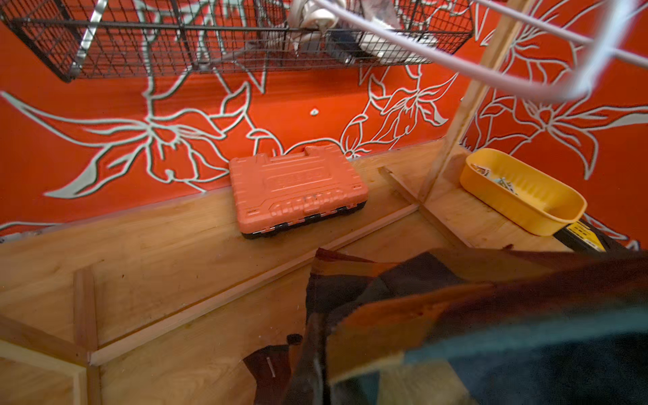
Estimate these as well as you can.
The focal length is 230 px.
Longest side of the orange case near <295, 189> — how long, in cm? A rough figure will do. Just the number.
26
Which is more close to camera, the orange case near <295, 189> or the yellow bin near <559, 200>?
orange case
Estimate the distance that separates the yellow bin near <559, 200> and the orange case near <295, 189>. I need it in cm. A rough figure will do. Just the number.
65
